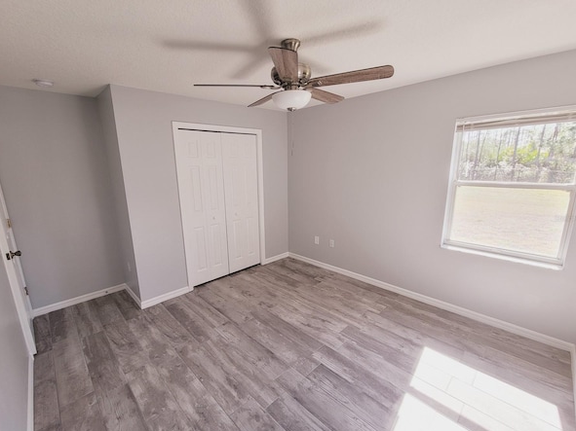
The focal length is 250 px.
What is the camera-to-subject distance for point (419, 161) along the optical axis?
9.11ft

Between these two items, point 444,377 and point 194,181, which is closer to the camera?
point 444,377

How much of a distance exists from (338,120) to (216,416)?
3.33 metres

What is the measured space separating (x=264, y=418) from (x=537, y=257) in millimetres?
2646

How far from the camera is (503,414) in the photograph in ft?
5.46

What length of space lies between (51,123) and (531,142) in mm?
4632

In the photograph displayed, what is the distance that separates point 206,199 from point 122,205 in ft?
3.09

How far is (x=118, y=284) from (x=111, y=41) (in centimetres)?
284

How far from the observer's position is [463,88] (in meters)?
2.41

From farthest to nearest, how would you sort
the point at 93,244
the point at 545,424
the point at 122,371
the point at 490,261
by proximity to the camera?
the point at 93,244 > the point at 490,261 > the point at 122,371 > the point at 545,424

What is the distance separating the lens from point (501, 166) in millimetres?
2367

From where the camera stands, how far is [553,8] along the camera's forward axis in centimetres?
145

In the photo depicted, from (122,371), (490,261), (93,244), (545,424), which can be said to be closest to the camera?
(545,424)

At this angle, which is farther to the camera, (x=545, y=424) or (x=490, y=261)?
(x=490, y=261)

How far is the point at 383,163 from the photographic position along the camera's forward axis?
120 inches

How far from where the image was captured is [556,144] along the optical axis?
212 centimetres

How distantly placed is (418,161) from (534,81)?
102 centimetres

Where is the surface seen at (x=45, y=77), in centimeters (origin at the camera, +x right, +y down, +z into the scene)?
(-213, -121, 214)

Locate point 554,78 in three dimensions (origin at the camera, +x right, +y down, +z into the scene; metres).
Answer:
(2.07, -1.07, 2.04)

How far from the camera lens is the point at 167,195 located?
2.88 m

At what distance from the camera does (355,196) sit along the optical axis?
133 inches

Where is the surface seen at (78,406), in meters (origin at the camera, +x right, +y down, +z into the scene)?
(-1.44, 1.31, 1.66)
